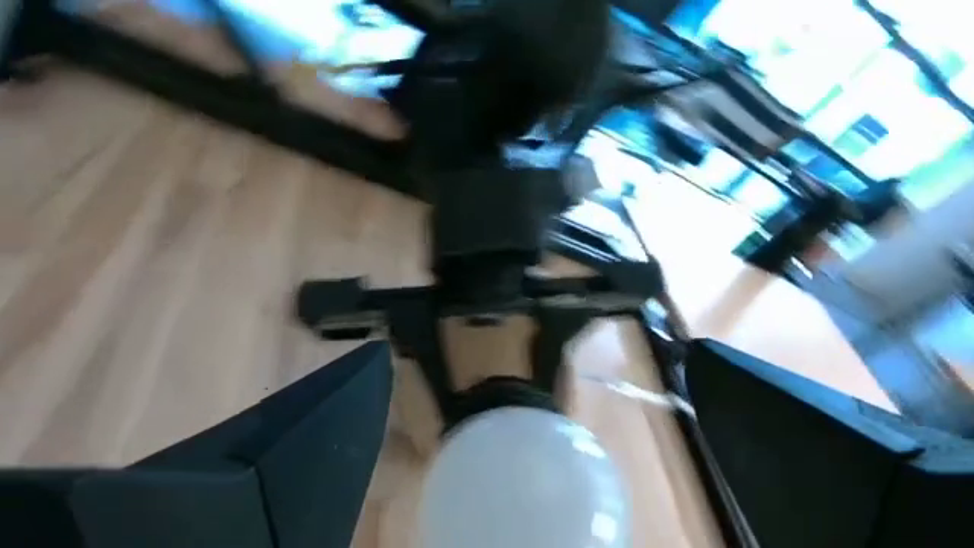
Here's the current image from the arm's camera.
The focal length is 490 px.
To face the bulb head-on, the hand should translate 0 cm left and 4 cm down.
